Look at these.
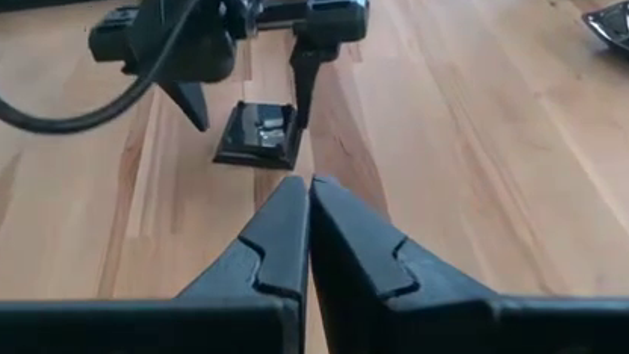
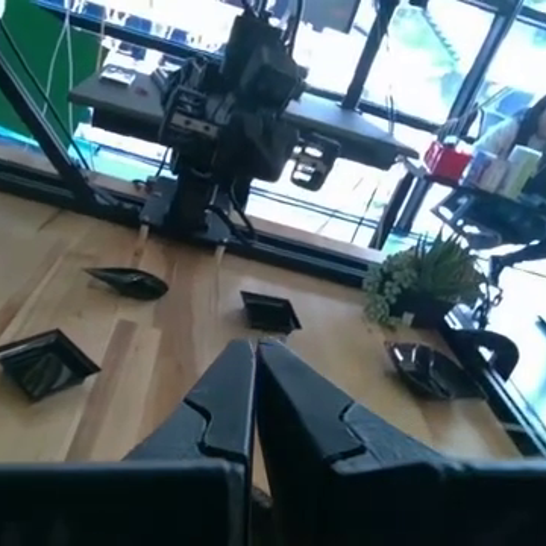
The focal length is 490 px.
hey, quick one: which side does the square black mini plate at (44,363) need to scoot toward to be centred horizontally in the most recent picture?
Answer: right
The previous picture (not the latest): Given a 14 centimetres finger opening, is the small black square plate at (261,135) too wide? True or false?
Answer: false
